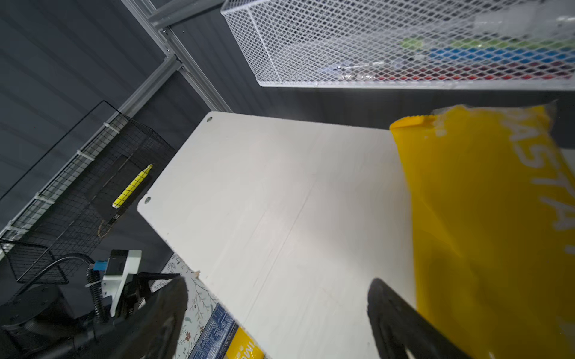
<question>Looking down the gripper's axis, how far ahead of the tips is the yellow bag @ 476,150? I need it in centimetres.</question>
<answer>It's 4.1 centimetres.</answer>
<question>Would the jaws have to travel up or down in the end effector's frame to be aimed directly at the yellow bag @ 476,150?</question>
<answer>Go up.</answer>
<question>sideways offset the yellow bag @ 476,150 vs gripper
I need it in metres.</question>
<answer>Roughly 0.110 metres to the right.</answer>
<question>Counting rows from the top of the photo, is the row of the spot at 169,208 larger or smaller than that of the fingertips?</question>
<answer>The row number is smaller for the spot at 169,208.</answer>
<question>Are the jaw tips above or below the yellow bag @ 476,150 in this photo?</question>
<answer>In the photo, the jaw tips are below the yellow bag @ 476,150.</answer>
